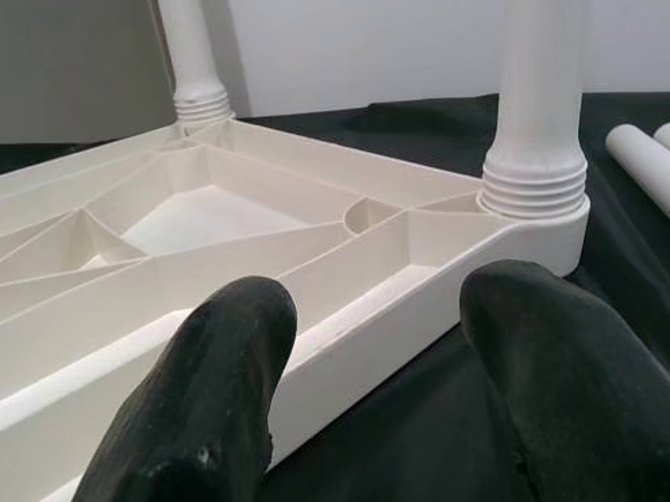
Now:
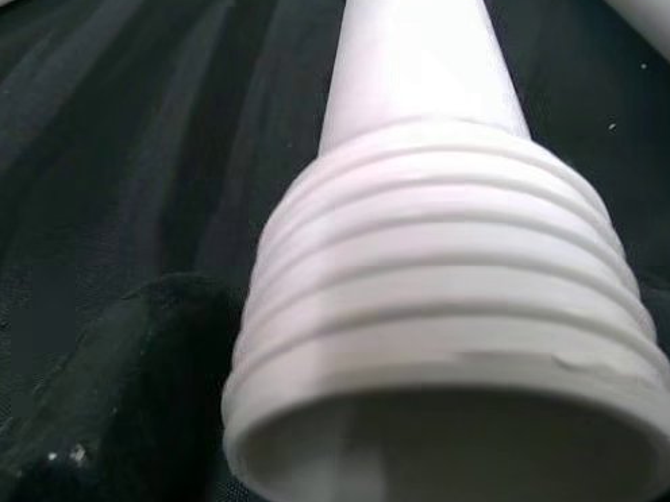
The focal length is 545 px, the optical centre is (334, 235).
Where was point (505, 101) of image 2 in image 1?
out of view
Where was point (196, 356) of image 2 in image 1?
on the gripper
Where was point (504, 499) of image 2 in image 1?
out of view
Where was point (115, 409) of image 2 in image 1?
on the gripper
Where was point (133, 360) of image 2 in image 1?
on the gripper
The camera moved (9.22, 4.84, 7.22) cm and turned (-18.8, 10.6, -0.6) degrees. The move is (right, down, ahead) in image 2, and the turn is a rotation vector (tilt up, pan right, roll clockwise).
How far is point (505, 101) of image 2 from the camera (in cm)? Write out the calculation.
In image 1: out of view, so can't triangulate
Depth ≈ 8.7 cm
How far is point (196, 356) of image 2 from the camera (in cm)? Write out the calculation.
In image 1: it moves with the camera, so can't triangulate
Depth ≈ 7.7 cm
